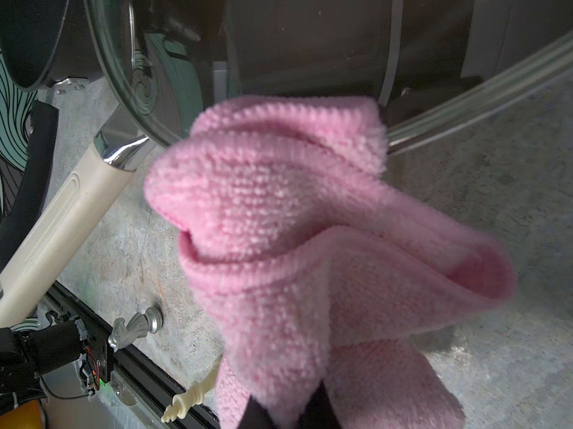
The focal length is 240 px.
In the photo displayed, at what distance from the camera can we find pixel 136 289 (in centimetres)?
31.5

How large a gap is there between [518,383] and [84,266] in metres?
0.54

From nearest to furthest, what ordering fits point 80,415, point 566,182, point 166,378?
point 566,182 → point 166,378 → point 80,415

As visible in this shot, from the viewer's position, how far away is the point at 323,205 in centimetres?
6.5

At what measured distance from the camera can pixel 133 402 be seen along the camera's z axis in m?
0.33

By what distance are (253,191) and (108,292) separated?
0.41 meters

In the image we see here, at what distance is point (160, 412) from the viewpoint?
29.7cm

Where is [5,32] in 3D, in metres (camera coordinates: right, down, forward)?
(-0.328, -0.198, 0.277)

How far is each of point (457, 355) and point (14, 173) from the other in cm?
81.8

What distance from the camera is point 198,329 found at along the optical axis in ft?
0.83

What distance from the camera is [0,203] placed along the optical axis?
1.706ft

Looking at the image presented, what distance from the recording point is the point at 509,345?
127 millimetres

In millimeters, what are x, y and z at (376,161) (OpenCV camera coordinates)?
(24, -13, 64)

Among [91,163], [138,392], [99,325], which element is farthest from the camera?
[99,325]

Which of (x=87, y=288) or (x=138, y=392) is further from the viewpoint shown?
(x=87, y=288)

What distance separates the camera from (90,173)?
16.5cm

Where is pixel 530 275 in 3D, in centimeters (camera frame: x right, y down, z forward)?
(12.1, 2.8, 12.1)

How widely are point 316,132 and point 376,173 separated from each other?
2.0 cm

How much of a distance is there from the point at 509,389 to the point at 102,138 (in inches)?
10.90

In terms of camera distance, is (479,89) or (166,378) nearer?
(479,89)

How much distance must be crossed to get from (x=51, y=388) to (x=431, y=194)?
76.9 cm

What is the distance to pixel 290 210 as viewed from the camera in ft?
0.20

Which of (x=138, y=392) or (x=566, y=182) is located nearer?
(x=566, y=182)
